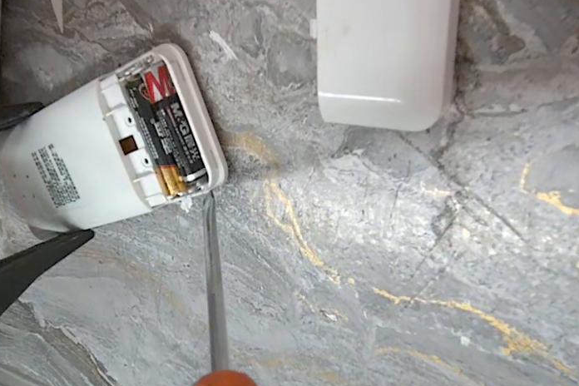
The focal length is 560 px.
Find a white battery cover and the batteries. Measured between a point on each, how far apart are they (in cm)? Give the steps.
White battery cover: pixel (386, 21), depth: about 15.1 cm
Batteries: pixel (170, 125), depth: about 20.7 cm
Offset across the image: about 6.8 cm
Depth offset = 20.7 - 15.1 = 5.6 cm
Straight-line distance = sqrt(offset across the image^2 + depth offset^2) = sqrt(6.8^2 + 5.6^2) = 8.8 cm
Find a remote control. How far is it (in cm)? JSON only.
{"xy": [105, 150], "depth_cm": 22.4}
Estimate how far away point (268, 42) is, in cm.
18.6
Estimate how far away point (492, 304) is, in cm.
17.8
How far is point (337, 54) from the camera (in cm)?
16.1
